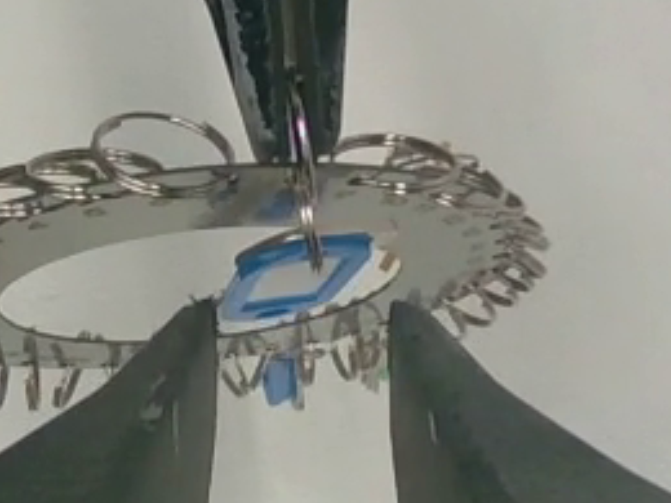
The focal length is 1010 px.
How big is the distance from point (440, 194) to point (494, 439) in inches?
3.02

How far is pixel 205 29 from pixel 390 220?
37.9cm

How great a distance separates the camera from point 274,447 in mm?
468

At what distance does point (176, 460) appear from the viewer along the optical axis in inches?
4.76

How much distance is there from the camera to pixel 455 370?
12.3cm

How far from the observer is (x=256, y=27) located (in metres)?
0.143

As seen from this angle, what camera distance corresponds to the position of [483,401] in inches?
4.37

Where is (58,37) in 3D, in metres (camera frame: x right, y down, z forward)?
(-0.143, -0.110, 0.510)

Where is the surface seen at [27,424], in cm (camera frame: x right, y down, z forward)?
(-13.9, 7.7, 45.2)

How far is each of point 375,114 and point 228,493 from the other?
20.7 centimetres

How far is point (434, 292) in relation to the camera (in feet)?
0.653

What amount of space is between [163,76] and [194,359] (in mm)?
402

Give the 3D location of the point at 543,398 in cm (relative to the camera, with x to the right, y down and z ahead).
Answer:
(10.1, 7.2, 49.8)

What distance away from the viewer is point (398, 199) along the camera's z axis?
0.552 feet

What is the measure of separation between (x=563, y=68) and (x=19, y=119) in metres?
0.294

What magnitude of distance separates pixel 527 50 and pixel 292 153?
0.431 metres

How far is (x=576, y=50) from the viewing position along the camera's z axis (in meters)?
0.564

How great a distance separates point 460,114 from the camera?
53.8cm
